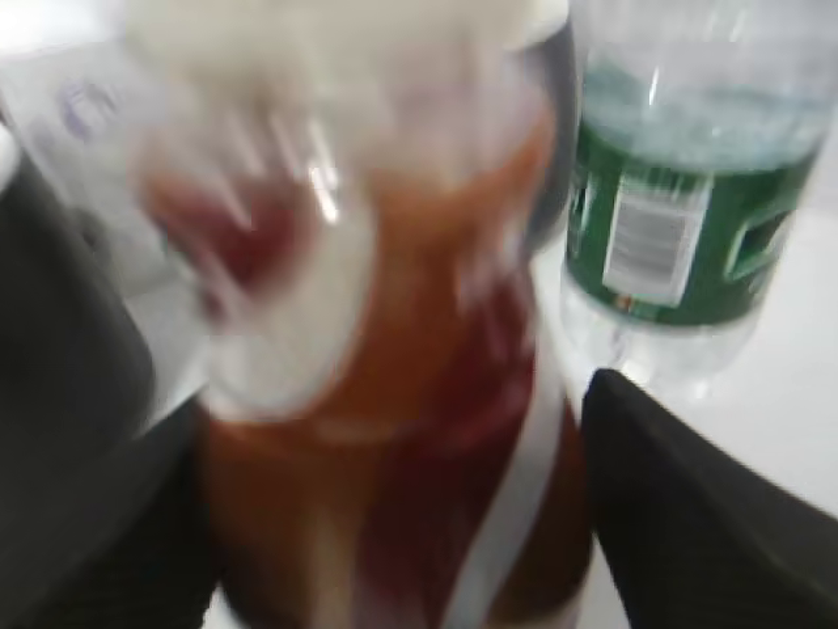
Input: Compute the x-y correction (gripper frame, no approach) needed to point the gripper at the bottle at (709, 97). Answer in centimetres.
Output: 6.4 cm to the right; 5.3 cm up.
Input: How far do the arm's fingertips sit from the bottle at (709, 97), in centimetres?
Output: 9.4 cm.
